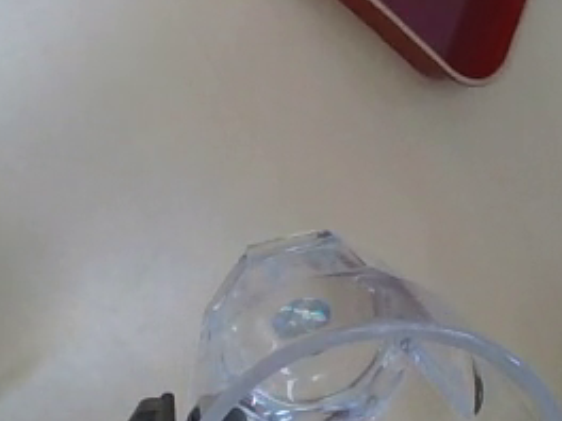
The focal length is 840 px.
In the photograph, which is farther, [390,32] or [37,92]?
[390,32]

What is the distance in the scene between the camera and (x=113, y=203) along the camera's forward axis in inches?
10.72

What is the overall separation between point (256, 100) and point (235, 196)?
0.120 feet

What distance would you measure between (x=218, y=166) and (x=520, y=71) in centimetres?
17.7

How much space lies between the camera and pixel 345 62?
1.113ft

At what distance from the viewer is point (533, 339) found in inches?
15.59

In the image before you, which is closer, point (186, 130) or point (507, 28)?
point (186, 130)

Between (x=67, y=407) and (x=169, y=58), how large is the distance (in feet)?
0.401

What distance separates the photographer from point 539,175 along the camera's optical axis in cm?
40.8

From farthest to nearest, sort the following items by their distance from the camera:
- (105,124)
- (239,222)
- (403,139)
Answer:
1. (403,139)
2. (239,222)
3. (105,124)

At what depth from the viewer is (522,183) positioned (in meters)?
0.400

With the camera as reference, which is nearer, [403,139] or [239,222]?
[239,222]

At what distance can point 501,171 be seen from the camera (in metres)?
0.391

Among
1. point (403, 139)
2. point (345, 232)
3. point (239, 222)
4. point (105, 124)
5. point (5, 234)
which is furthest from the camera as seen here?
point (403, 139)

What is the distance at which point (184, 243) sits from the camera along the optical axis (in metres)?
0.287

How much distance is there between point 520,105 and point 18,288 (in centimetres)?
25.5

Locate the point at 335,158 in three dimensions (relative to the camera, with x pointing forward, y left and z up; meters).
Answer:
(0.332, -0.021, 0.019)

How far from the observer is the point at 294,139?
321 millimetres

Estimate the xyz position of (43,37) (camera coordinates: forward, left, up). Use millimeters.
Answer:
(264, 74, 53)

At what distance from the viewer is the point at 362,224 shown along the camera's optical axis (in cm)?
33.7

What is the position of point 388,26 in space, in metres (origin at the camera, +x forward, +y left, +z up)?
(0.338, -0.041, 0.070)

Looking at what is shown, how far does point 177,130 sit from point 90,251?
0.053 metres

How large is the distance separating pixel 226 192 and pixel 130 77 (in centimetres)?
5.2
